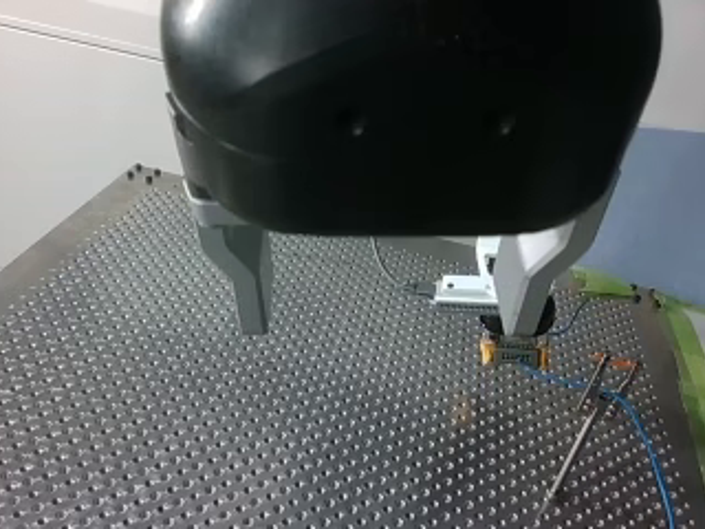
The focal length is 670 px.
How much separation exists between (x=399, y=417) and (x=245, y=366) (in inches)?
6.66

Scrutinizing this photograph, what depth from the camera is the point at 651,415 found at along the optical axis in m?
0.75

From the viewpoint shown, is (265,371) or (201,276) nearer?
(265,371)

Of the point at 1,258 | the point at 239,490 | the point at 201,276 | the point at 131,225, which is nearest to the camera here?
the point at 239,490

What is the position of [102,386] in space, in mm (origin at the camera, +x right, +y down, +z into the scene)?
(-241, 118, 639)

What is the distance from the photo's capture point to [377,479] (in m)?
0.60

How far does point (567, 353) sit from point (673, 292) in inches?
12.37

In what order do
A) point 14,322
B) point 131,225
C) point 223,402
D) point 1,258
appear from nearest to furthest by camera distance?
point 223,402 < point 14,322 < point 131,225 < point 1,258

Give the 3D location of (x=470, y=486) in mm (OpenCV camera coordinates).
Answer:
(109, 205, 617)

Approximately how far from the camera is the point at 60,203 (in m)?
1.70

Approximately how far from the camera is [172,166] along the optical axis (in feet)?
5.21

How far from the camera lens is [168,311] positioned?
755 millimetres

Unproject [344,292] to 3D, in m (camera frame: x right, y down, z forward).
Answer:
(-0.010, 0.035, 0.857)

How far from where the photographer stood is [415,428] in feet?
2.19

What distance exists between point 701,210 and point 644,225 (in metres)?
0.12

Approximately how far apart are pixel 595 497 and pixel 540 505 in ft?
0.20

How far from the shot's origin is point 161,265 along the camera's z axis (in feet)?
2.72

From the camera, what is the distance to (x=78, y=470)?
55.2 cm

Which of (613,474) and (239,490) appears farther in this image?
(613,474)

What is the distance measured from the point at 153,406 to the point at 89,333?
0.424 ft

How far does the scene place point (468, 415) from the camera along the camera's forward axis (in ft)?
2.29

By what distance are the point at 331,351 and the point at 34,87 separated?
1.18 meters

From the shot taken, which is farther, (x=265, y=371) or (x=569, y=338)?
(x=569, y=338)
